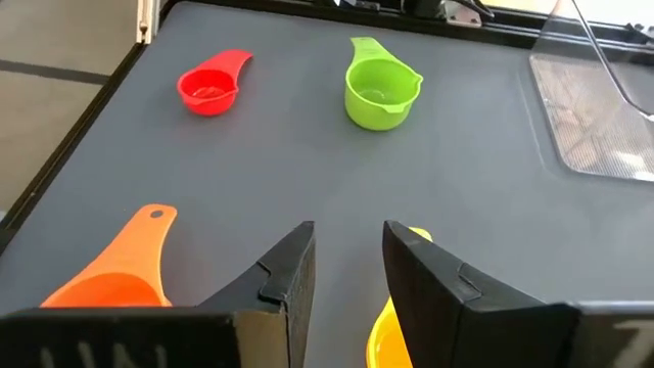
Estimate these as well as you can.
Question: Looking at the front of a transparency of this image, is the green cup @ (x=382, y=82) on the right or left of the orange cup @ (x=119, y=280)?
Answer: right

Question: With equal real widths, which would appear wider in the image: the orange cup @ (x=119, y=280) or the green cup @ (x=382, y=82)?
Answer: the orange cup

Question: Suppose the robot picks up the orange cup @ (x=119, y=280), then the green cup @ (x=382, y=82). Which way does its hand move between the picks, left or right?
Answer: right

